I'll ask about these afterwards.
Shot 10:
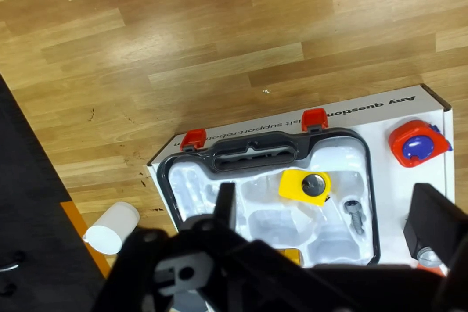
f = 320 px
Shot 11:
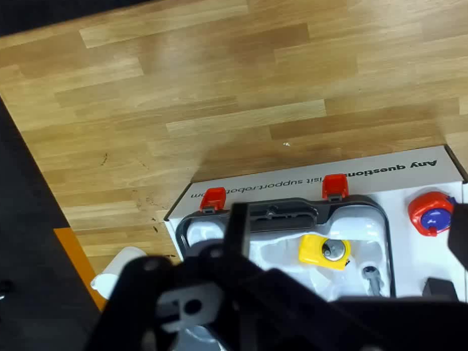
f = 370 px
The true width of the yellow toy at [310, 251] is 39 mm.
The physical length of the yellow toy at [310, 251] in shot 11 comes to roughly 67 mm.
